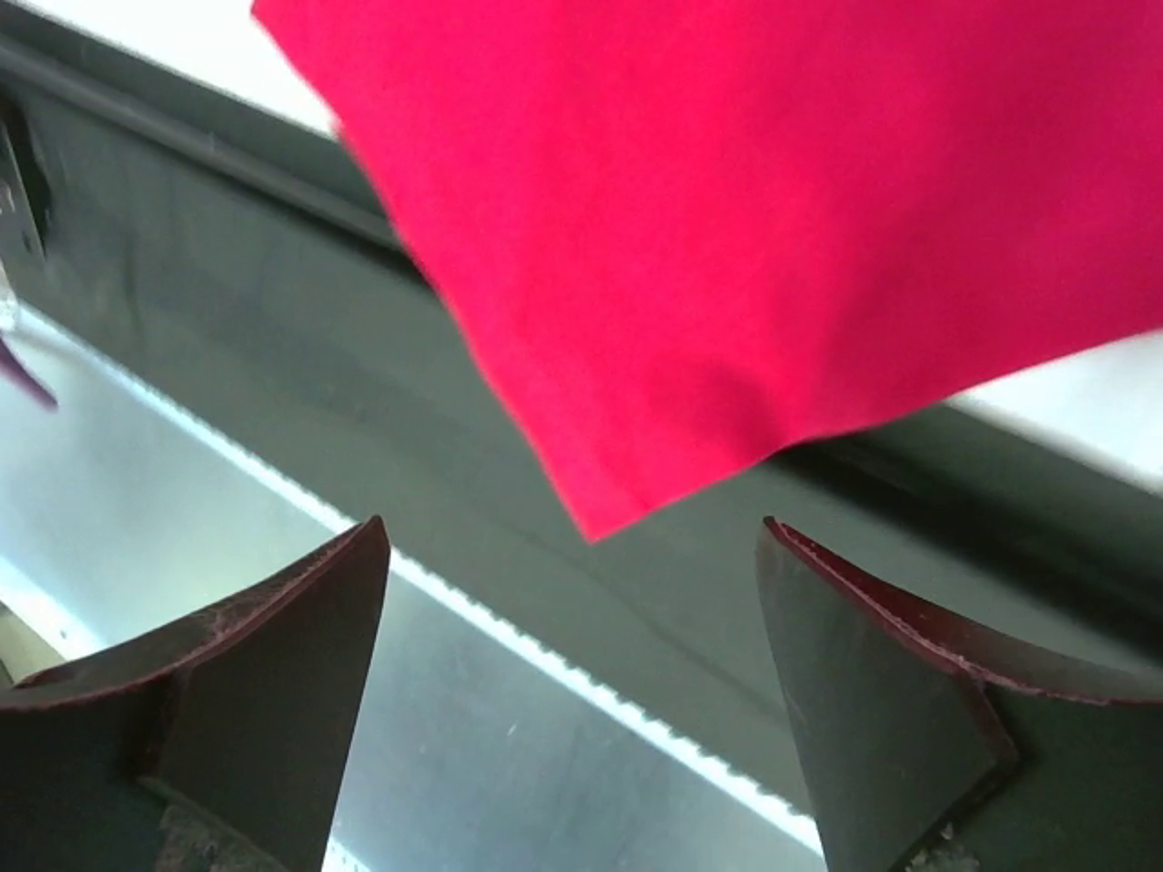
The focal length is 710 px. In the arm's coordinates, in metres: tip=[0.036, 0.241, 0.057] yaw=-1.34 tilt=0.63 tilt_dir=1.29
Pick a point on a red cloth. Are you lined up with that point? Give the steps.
Red cloth: pixel (729, 231)
Going straight down, the gripper lands at: (660, 441)
Error right in the picture ≈ 0.012 m
Error up in the picture ≈ 0.054 m
Picture right, in the arm's axes = (cos(yaw), sin(yaw)) = (cos(-1.34), sin(-1.34)) = (0.229, -0.973)
Picture up, in the arm's axes = (-sin(yaw), cos(yaw)) = (0.973, 0.229)
Move = error right × picture right + error up × picture up = 0.012 × (0.229, -0.973) + 0.054 × (0.973, 0.229) = (0.055, 0.001) m
New position = tip + move = (0.036, 0.241) + (0.055, 0.001) = (0.091, 0.242) m
Length of the move = √(0.055² + 0.001²) = 0.055 m
Lined up (within 0.02 m)? 0.055 ≥ 0.02, so no
